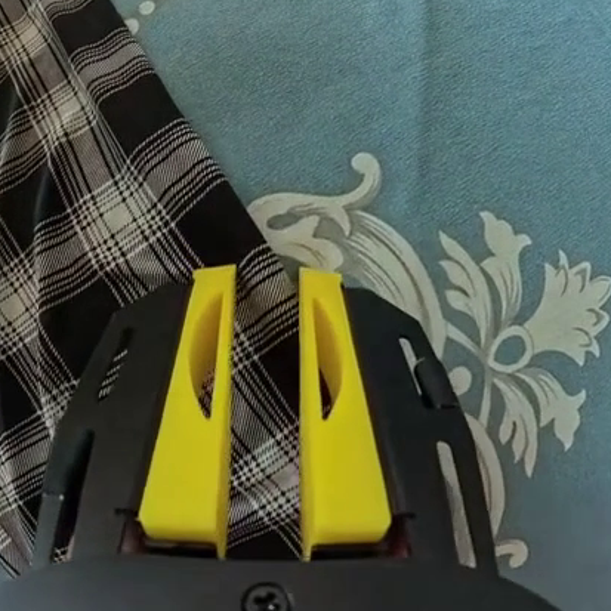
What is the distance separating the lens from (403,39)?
20.6 cm

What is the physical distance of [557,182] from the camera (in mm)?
206

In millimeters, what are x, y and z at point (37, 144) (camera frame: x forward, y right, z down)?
(204, -158, -95)

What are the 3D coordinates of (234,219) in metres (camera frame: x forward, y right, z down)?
(0.200, -0.035, -0.042)

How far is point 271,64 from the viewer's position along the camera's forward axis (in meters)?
0.208

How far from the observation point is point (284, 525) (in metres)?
0.205

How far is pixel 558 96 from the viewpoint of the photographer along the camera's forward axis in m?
0.206

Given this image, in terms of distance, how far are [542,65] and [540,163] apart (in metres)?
0.066

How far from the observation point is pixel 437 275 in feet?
0.675

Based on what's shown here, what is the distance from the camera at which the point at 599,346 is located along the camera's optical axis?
205mm

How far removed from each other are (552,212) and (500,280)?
51 millimetres

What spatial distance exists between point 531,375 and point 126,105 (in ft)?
0.867

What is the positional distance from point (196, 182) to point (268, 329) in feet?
0.270

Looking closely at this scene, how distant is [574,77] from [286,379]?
0.250m

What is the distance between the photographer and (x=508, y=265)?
206 mm

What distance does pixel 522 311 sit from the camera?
206 millimetres

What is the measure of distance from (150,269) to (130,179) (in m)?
0.051

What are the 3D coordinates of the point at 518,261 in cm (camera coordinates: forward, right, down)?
(20.6, 11.4, -2.3)
